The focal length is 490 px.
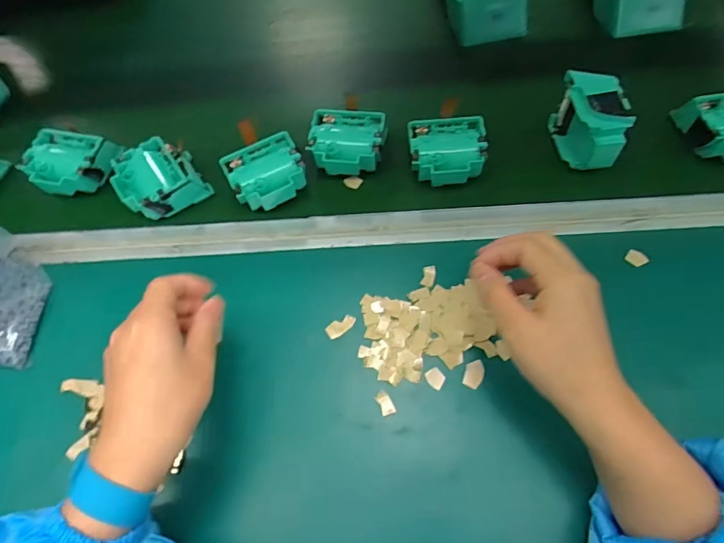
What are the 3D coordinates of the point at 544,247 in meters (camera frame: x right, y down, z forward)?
(0.127, -0.017, 0.338)

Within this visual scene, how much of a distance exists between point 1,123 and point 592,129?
26.81 inches

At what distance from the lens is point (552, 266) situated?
0.323m

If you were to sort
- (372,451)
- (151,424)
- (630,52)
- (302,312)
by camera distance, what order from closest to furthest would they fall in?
1. (151,424)
2. (372,451)
3. (302,312)
4. (630,52)

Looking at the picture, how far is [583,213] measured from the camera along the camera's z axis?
18.52 inches

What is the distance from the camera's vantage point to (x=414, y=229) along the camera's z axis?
47.6 centimetres

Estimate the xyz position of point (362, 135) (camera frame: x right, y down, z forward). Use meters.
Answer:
(0.001, -0.138, 0.490)

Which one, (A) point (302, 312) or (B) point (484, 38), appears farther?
(B) point (484, 38)

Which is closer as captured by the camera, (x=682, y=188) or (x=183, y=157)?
(x=682, y=188)

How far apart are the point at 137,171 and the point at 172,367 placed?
0.887 ft

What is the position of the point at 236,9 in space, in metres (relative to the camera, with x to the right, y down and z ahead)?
(-0.177, -0.371, 0.688)

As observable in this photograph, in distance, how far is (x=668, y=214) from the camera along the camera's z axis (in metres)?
0.456

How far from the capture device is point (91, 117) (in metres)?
0.669

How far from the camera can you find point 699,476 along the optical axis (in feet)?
0.997

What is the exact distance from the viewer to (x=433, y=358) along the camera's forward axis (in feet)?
1.377

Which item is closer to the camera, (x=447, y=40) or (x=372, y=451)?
(x=372, y=451)

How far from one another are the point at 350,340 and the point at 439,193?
189 mm

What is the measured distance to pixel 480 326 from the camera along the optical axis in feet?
1.392

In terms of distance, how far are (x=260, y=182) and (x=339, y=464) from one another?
0.272m

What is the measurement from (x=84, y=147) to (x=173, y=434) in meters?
0.359

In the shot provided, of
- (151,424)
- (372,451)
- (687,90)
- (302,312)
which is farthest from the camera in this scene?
(687,90)

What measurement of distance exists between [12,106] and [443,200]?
1.839 feet

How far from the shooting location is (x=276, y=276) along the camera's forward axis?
470 millimetres
